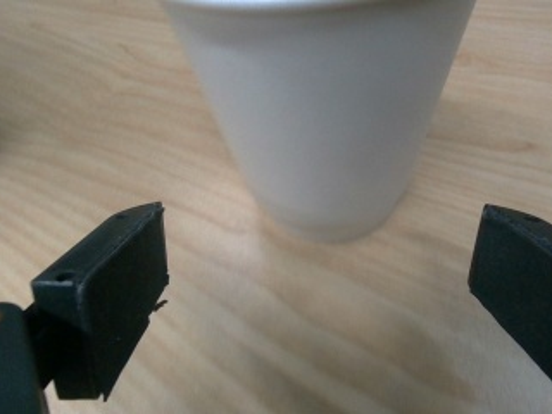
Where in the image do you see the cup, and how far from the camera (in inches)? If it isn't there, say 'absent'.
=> (x=321, y=104), 3.3 inches
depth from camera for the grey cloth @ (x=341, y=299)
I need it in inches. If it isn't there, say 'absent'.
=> absent
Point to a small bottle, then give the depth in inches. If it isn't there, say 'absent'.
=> absent
